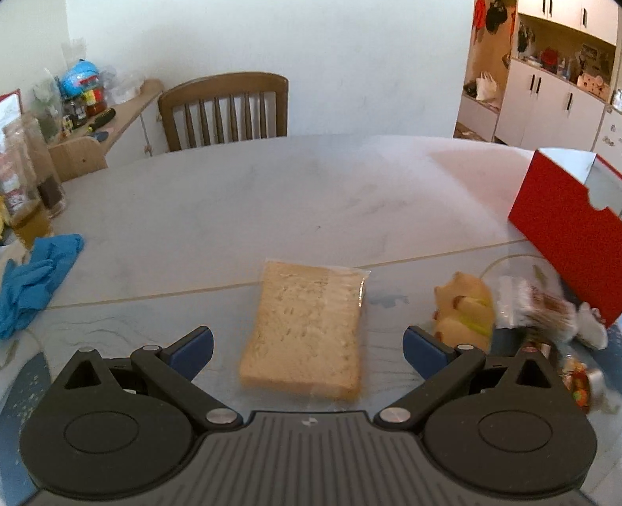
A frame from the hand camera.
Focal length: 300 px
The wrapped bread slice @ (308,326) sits 19.6 cm from the camera.
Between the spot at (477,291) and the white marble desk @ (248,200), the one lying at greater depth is the white marble desk @ (248,200).
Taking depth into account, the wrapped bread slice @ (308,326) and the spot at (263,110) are 93.8 cm apart.
